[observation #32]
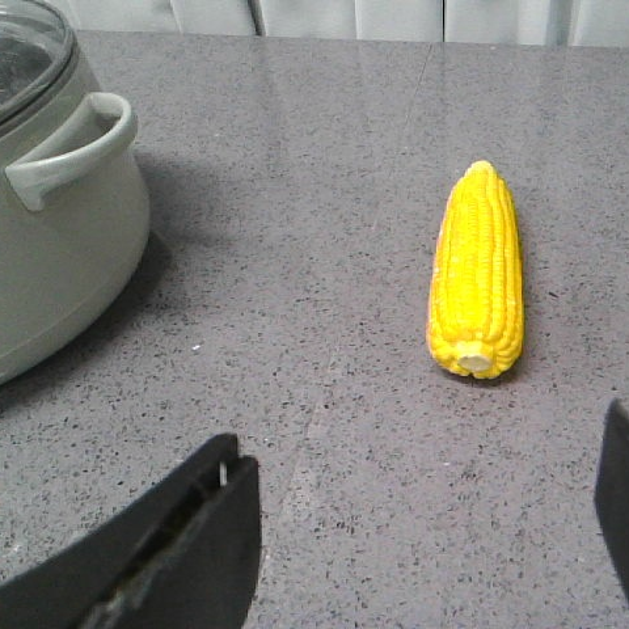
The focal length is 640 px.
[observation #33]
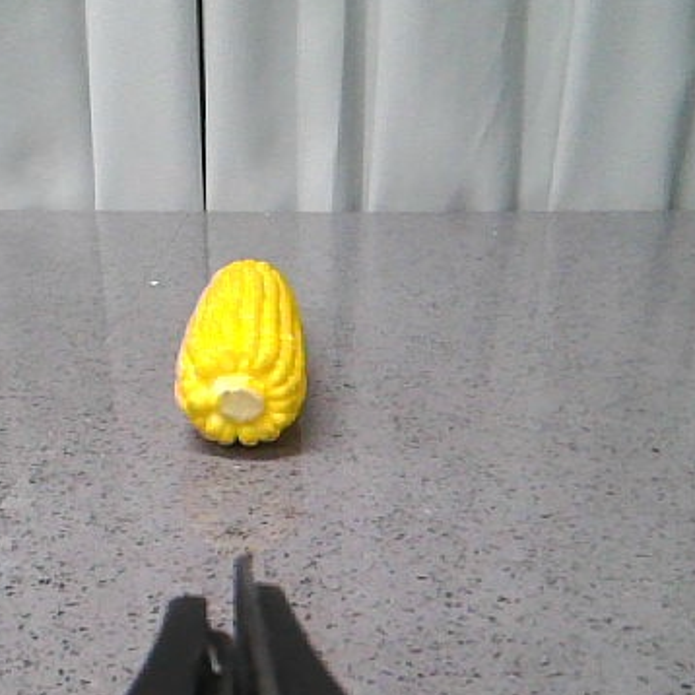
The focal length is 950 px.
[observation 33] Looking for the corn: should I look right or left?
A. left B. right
A
